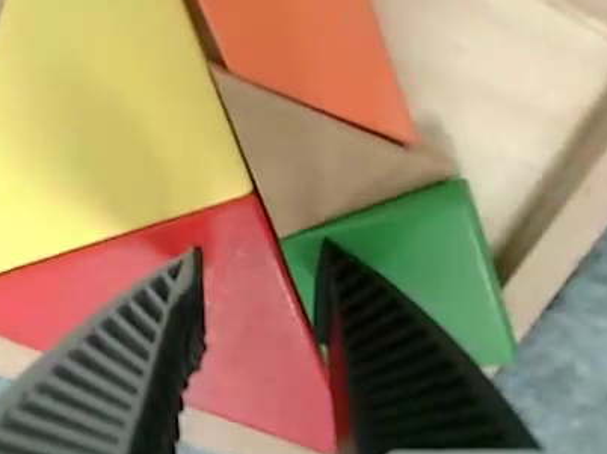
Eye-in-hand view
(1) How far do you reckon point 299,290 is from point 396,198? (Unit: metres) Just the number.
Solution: 0.026
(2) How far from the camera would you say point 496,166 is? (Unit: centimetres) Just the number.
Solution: 12.3
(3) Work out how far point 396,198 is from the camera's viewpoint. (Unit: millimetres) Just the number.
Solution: 122
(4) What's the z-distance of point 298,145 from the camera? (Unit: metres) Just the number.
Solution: 0.117
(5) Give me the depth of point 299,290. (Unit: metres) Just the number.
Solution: 0.131
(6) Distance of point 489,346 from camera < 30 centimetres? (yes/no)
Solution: yes
